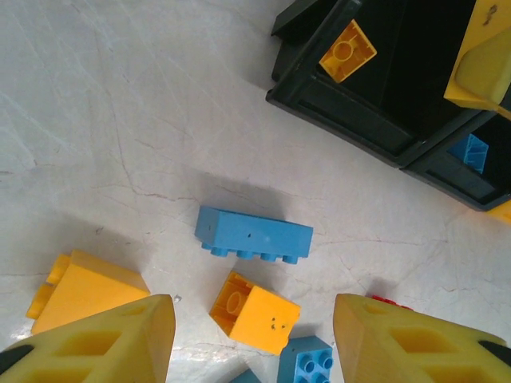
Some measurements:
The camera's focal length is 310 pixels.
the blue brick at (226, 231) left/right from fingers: 1.4 cm left
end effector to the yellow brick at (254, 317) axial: 5.9 cm
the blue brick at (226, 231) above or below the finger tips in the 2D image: above
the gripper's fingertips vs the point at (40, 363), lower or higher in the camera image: higher
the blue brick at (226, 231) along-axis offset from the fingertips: 7.2 cm
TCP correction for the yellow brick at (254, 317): 0.1 cm right; 6.8 cm down
